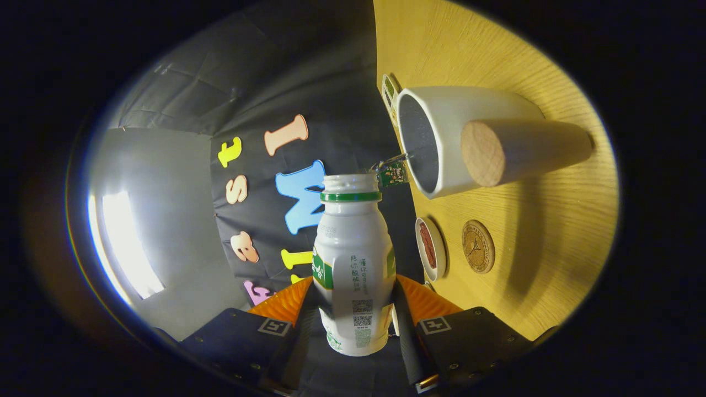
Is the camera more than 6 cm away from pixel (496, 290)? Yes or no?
yes
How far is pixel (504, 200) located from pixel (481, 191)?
4.6 cm
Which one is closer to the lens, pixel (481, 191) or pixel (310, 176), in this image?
pixel (481, 191)
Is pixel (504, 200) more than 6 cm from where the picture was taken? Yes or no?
yes
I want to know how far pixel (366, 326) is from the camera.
10.0 cm
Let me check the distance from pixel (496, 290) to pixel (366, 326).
17.4 cm
